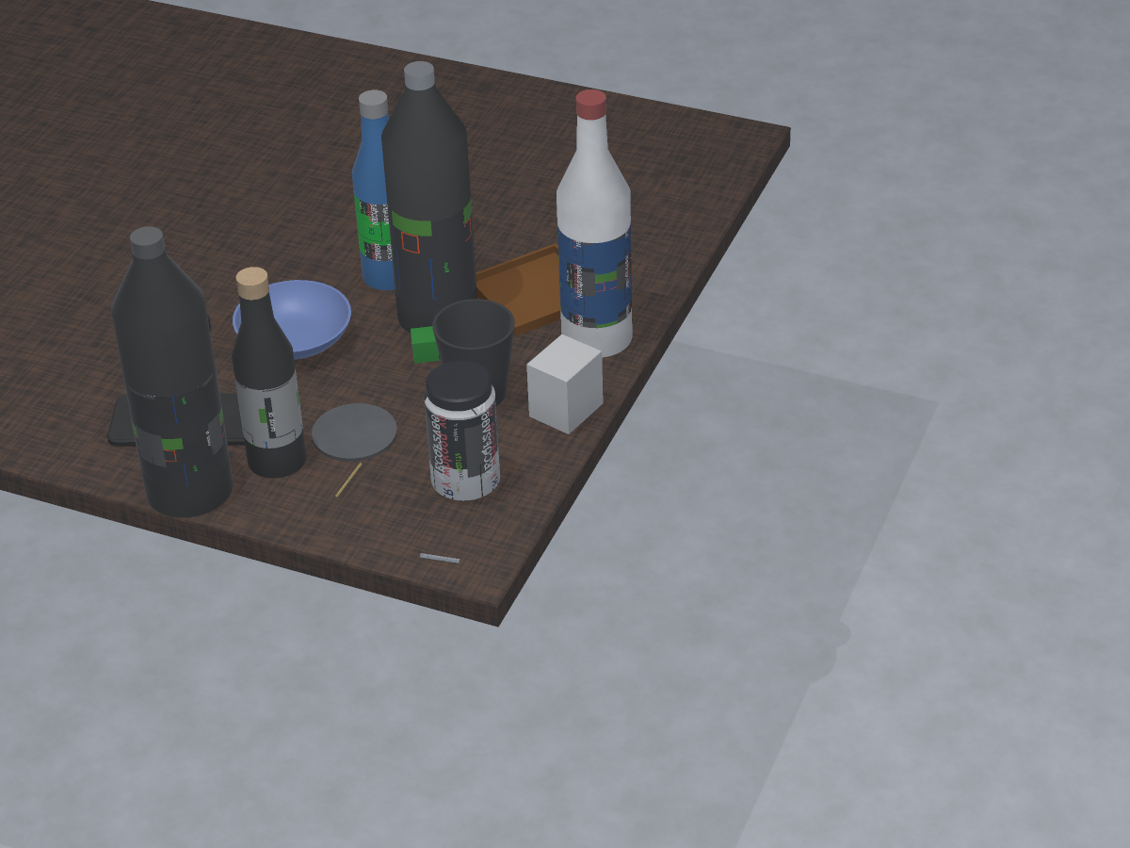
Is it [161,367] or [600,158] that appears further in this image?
[600,158]

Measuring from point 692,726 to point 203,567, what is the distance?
72.0cm

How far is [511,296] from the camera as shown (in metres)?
2.66

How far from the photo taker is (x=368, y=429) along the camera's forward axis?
2.50 meters

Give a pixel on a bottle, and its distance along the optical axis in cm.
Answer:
(266, 383), 236.8 cm

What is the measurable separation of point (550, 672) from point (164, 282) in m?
1.04

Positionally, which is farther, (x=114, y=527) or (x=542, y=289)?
(x=114, y=527)

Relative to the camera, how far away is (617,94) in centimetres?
297.5

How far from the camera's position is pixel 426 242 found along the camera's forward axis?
2531mm

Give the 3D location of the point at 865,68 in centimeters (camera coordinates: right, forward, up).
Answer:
(52.2, 421.0, 61.7)

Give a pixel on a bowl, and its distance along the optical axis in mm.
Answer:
[307, 315], 2643 mm

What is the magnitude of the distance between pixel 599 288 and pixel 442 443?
0.27 m

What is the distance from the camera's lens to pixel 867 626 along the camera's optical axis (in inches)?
124.79

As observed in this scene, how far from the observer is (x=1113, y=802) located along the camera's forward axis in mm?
2929

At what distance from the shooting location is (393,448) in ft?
8.12

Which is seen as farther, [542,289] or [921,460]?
[921,460]

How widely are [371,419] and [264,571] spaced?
32.60 inches

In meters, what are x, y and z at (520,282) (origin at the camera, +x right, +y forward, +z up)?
(-0.049, 2.682, 0.157)

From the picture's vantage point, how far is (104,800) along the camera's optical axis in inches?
117.21
